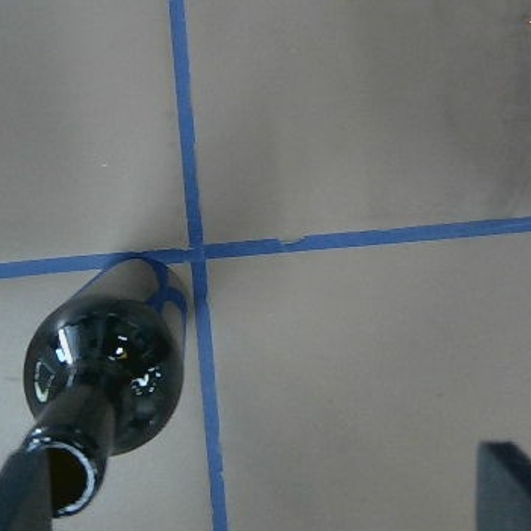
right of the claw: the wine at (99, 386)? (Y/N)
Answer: N
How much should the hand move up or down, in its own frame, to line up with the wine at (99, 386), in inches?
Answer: down: 0.9
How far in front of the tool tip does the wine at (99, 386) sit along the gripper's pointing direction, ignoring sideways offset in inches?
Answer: 4.4
